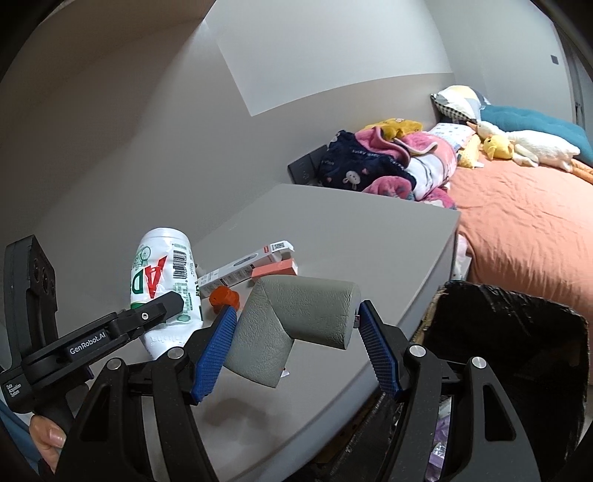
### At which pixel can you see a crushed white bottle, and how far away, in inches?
(162, 274), 6.2 inches

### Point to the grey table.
(352, 241)

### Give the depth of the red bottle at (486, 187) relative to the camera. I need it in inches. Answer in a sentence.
I don't see any red bottle in this image.

